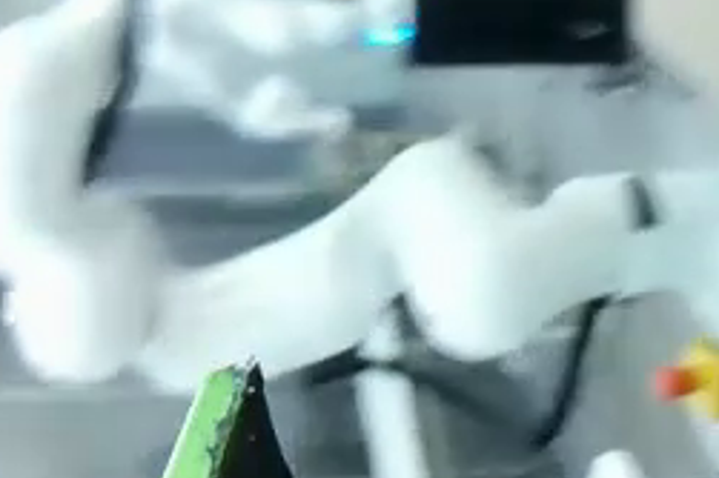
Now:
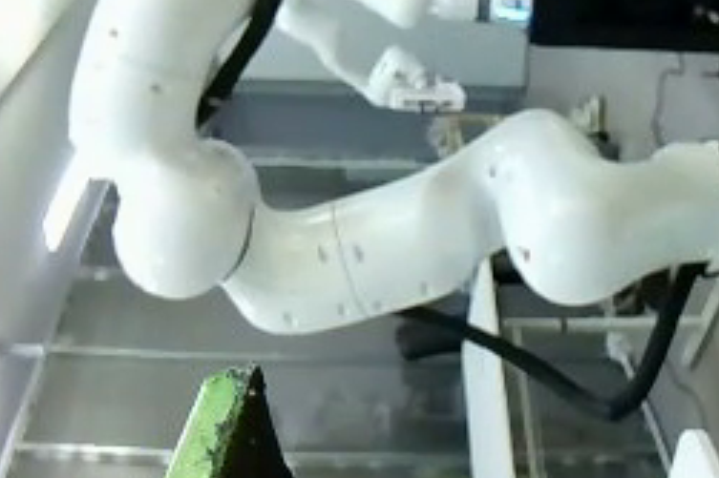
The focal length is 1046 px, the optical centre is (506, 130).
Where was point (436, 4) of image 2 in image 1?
[316, 29]
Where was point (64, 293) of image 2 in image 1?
out of view
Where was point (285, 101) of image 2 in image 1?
[160, 132]
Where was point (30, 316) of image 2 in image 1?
out of view
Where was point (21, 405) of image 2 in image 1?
out of view
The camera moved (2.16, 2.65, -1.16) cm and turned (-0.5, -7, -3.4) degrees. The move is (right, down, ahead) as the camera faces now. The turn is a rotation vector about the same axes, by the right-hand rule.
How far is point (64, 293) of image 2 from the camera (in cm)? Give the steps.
Match in image 1: out of view, so can't triangulate
Depth by eye ≈ 434.4 cm
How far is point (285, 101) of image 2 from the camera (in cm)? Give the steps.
Match in image 1: (160, 132)
Lens distortion: too large to triangulate
Depth by eye ≈ 576.5 cm
